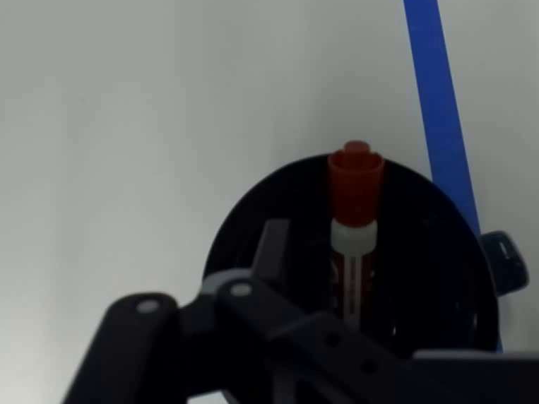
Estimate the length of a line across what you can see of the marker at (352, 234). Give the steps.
Actual size: about 1.6 cm
Endpoints: (330, 234), (376, 234)
Apparent size = 376 - 330 = 46 px
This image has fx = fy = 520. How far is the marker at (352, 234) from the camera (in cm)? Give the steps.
Distance = focal length * actual size / apparent size = 520 * 1.6 / 46 = 18.1 cm
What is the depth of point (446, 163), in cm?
30.0
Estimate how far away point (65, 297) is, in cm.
23.7
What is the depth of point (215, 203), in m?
0.266
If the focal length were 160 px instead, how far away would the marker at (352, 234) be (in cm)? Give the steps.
Distance = focal length * actual size / apparent size = 160 * 1.6 / 46 = 5.6 cm
